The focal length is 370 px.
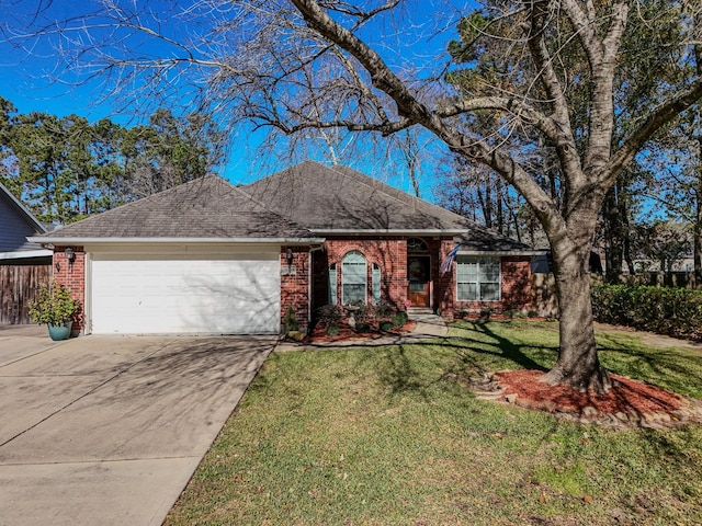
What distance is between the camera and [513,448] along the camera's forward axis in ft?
12.8

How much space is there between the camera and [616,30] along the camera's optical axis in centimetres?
529

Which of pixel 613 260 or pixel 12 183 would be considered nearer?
pixel 613 260

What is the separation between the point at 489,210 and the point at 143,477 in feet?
90.3

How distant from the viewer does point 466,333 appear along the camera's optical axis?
10.2 m

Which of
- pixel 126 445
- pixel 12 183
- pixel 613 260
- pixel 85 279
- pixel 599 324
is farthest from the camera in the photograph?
pixel 12 183

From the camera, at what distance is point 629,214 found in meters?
17.2

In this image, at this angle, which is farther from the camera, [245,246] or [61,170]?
[61,170]

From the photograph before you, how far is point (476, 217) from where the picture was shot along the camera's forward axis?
2977 cm

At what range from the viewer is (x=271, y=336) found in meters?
9.66

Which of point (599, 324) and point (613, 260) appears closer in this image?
point (599, 324)

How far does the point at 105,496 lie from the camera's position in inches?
123

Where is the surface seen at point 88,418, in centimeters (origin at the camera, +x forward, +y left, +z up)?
(477, 337, -199)

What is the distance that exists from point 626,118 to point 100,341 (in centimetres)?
1734

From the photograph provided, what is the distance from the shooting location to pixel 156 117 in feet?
17.3

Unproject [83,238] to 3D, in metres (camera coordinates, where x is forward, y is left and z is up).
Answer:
(9.34, 6.72, 0.62)

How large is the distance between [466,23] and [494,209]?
24540 millimetres

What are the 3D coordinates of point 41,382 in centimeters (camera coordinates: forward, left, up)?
(613, 512, -198)

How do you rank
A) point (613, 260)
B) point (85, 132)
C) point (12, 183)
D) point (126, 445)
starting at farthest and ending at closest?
1. point (12, 183)
2. point (613, 260)
3. point (85, 132)
4. point (126, 445)

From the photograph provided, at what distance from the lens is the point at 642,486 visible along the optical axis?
3268 millimetres

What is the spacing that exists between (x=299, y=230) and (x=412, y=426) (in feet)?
21.3

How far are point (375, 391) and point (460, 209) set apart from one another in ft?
80.6

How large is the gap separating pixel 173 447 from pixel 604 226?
68.0ft
